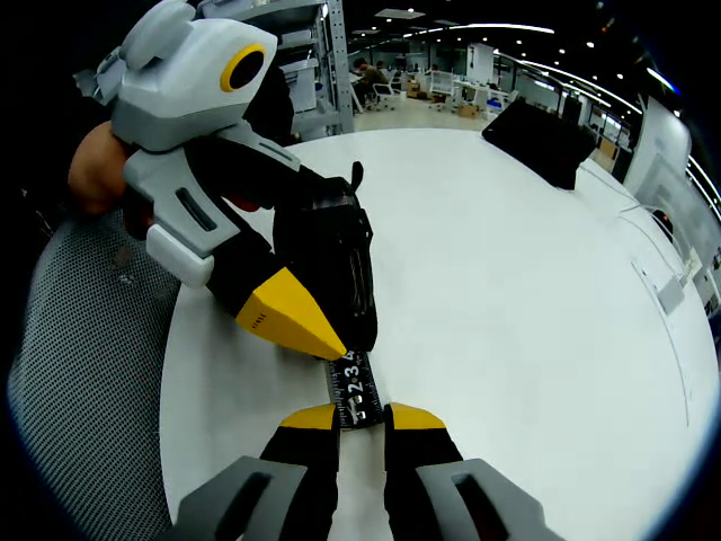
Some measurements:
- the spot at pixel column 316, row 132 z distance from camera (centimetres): 77.5
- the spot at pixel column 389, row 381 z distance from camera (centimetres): 13.5
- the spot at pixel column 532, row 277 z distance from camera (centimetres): 17.4
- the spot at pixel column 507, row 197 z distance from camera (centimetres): 25.1
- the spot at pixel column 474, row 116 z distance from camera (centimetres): 258.7
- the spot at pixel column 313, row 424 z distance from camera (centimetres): 8.0
